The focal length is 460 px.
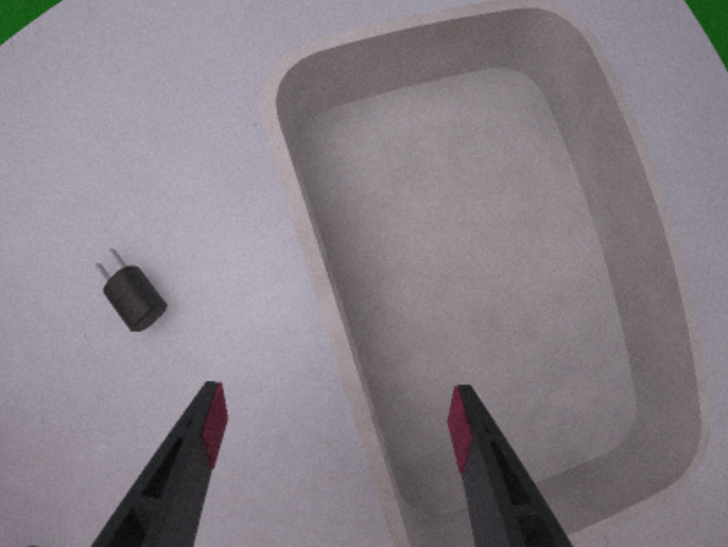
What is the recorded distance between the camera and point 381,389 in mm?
249

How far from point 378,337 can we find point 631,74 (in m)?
0.252

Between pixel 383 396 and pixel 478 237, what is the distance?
10.3cm

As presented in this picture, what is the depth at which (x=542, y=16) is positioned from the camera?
204mm

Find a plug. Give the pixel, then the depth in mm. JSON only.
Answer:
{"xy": [133, 295], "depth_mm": 231}

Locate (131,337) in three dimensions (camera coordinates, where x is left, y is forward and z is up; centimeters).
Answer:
(14.0, 25.3, -3.7)

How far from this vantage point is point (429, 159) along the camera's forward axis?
0.849ft

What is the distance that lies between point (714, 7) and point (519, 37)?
5.914 ft

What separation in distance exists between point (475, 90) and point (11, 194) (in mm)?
319

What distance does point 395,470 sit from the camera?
0.808 feet

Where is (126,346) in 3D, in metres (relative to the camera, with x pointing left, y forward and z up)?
(0.144, 0.252, -0.043)

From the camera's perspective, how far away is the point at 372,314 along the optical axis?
0.828 feet

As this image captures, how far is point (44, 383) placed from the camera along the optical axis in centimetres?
25.0

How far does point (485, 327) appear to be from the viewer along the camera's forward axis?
0.828ft

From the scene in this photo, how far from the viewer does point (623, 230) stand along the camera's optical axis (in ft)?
0.746
